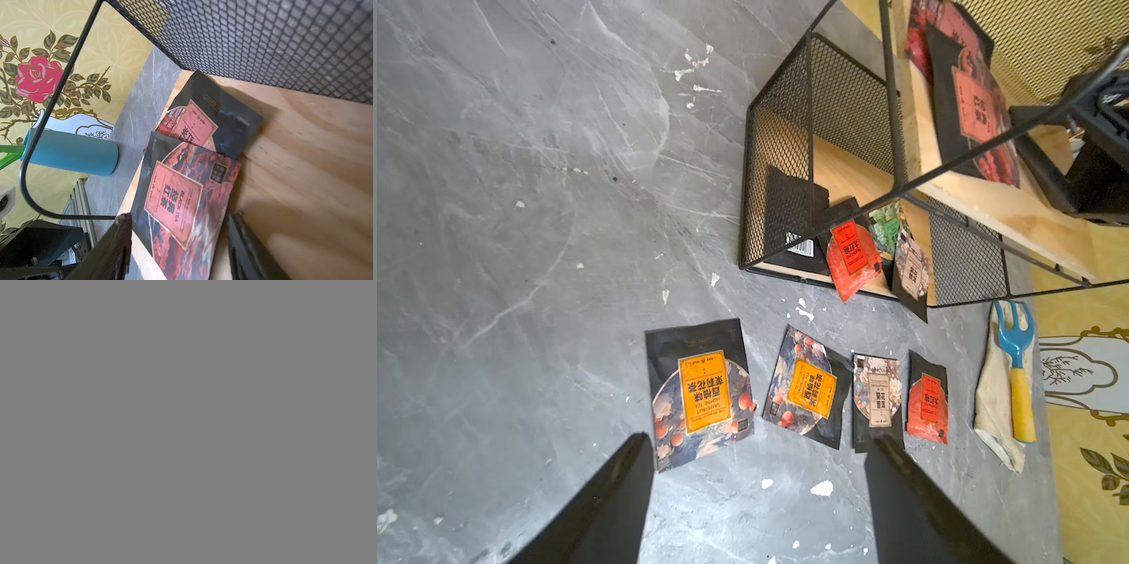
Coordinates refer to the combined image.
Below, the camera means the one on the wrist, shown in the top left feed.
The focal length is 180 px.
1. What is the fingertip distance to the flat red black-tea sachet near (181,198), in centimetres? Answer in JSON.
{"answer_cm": 2.2}
